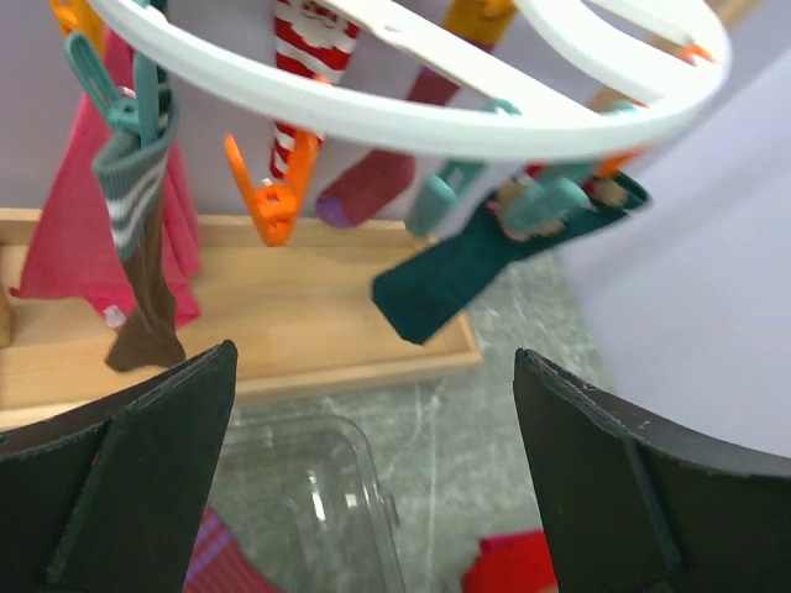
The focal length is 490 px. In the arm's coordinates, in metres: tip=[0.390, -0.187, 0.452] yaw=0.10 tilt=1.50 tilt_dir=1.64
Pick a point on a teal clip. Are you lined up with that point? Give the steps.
Teal clip: pixel (443, 188)
Going straight down, the gripper lands at: (199, 546)
Gap right in the picture ≈ 0.018 m
Gap up in the picture ≈ 0.070 m
Picture right, in the arm's axes = (cos(yaw), sin(yaw)) = (cos(0.10), sin(0.10)) = (0.995, 0.100)
Picture up, in the arm's axes = (-sin(yaw), cos(yaw)) = (-0.100, 0.995)
Move = gap right · picture right + gap up · picture up = 0.018 · (0.995, 0.100) + 0.070 · (-0.100, 0.995) = (0.011, 0.071) m
Goal = tip + move = (0.390, -0.187) + (0.011, 0.071) = (0.401, -0.116) m
Length of the move = √(0.011² + 0.071²) = 0.072 m
Lined up (within 0.02 m)? 0.072 ≥ 0.02, so no
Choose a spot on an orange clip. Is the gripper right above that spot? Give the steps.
Orange clip: pixel (87, 21)
Going straight down, the gripper lands at: (199, 546)
Gap right in the picture ≈ -0.141 m
Gap up in the picture ≈ 0.171 m
Picture right, in the arm's axes = (cos(yaw), sin(yaw)) = (cos(0.10), sin(0.10)) = (0.995, 0.100)
Picture up, in the arm's axes = (-sin(yaw), cos(yaw)) = (-0.100, 0.995)
Move = gap right · picture right + gap up · picture up = -0.141 · (0.995, 0.100) + 0.171 · (-0.100, 0.995) = (-0.157, 0.156) m
Goal = tip + move = (0.390, -0.187) + (-0.157, 0.156) = (0.233, -0.031) m
Length of the move = √((-0.157)² + 0.156²) = 0.221 m
Lined up (within 0.02 m)? 0.221 ≥ 0.02, so no
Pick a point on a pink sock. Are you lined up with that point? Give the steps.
Pink sock: pixel (377, 179)
Going straight down, the gripper lands at: (199, 546)
Gap right in the picture ≈ 0.087 m
Gap up in the picture ≈ 0.363 m
Picture right, in the arm's axes = (cos(yaw), sin(yaw)) = (cos(0.10), sin(0.10)) = (0.995, 0.100)
Picture up, in the arm's axes = (-sin(yaw), cos(yaw)) = (-0.100, 0.995)
Move = gap right · picture right + gap up · picture up = 0.087 · (0.995, 0.100) + 0.363 · (-0.100, 0.995) = (0.050, 0.370) m
Goal = tip + move = (0.390, -0.187) + (0.050, 0.370) = (0.440, 0.183) m
Length of the move = √(0.050² + 0.370²) = 0.373 m
Lined up (within 0.02 m)? 0.373 ≥ 0.02, so no
